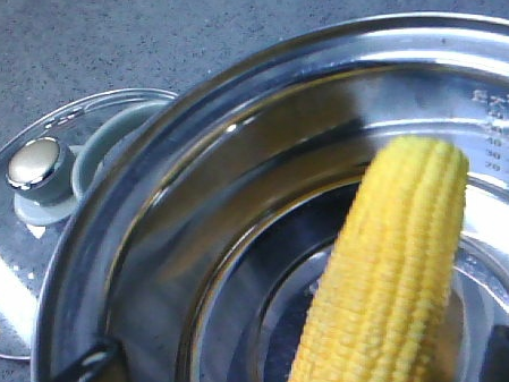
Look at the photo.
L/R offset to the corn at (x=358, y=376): Right: 1.8 cm.
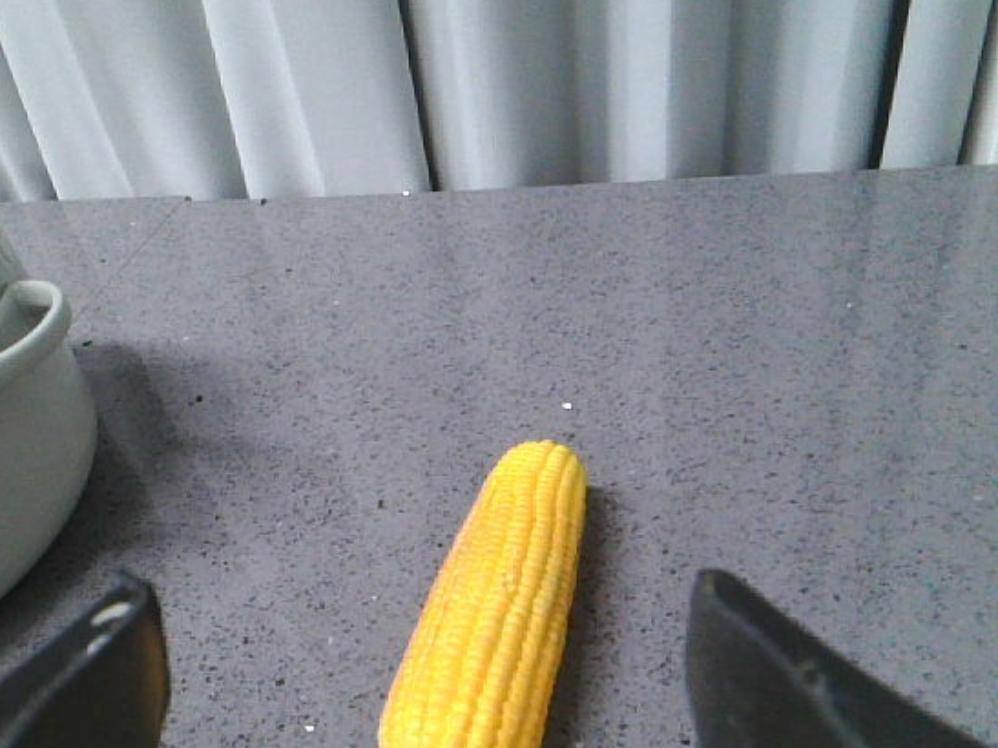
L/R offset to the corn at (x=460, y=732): Right: 1.3 cm.
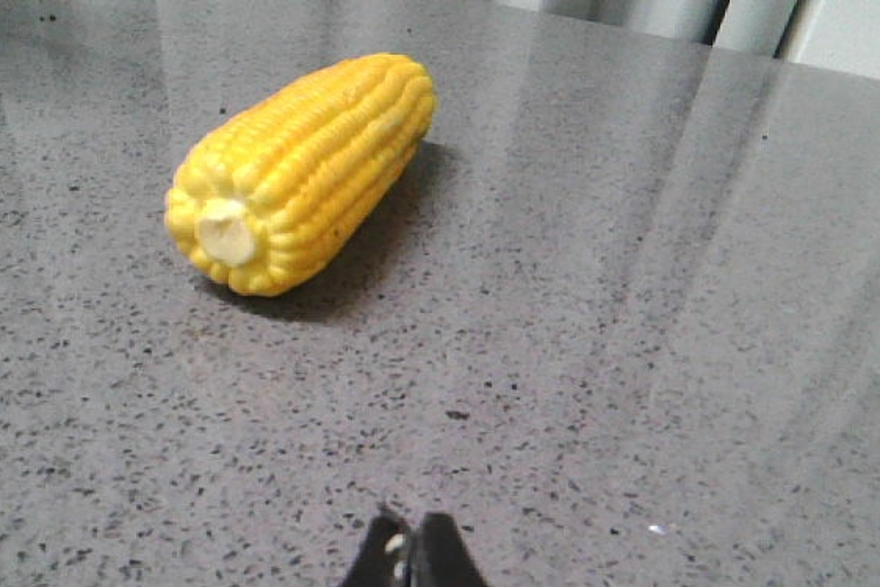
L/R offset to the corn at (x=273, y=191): Left: 3.6 cm.
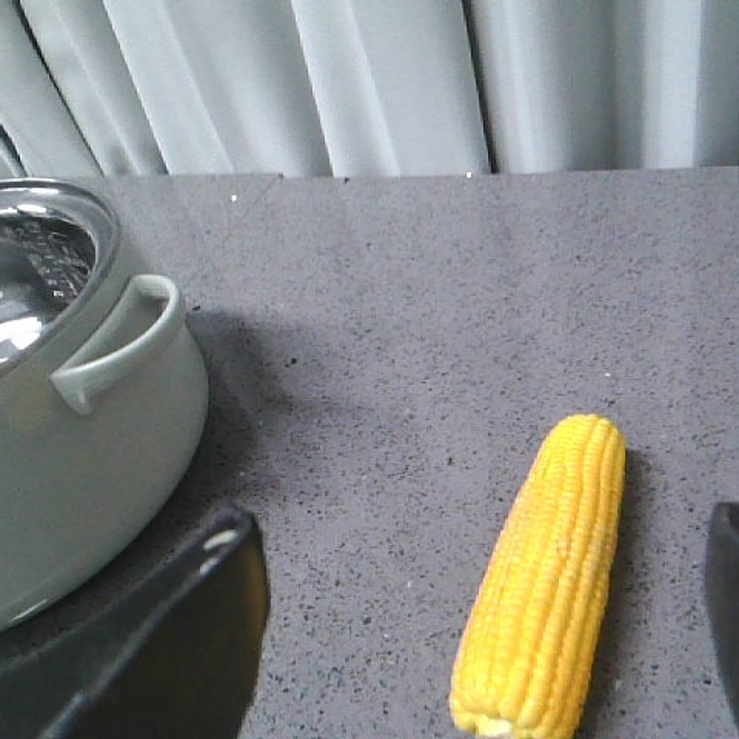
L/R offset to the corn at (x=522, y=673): Right: 1.5 cm.
